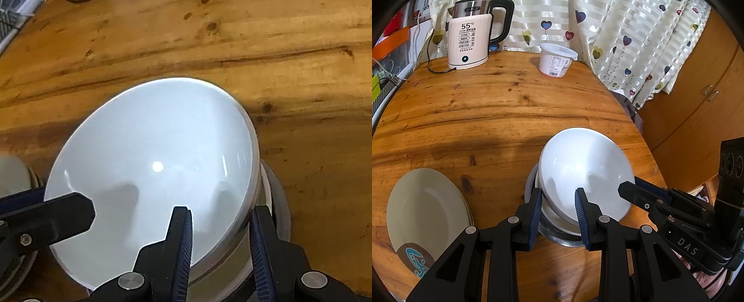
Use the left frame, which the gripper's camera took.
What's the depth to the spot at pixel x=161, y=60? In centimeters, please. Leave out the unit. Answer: 34.3
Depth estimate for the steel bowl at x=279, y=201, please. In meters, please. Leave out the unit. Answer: 0.168
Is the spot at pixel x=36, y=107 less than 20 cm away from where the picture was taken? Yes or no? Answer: No.
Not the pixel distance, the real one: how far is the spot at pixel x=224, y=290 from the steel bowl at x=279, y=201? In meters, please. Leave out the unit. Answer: 0.055
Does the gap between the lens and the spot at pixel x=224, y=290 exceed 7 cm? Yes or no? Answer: Yes.
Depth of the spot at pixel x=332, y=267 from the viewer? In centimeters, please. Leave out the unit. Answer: 17.3
